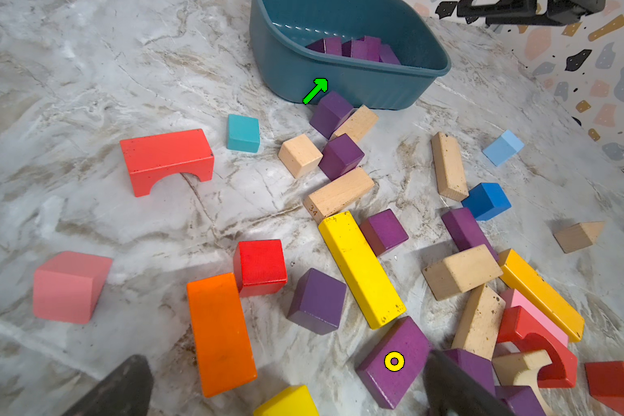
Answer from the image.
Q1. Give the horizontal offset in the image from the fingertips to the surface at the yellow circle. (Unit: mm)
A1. 74 right

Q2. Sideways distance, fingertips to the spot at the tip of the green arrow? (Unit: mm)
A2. 35 right

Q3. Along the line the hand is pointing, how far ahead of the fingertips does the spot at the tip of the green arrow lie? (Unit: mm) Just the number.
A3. 233

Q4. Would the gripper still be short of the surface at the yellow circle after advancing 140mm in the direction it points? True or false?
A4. false

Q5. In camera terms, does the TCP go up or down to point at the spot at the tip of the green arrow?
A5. up

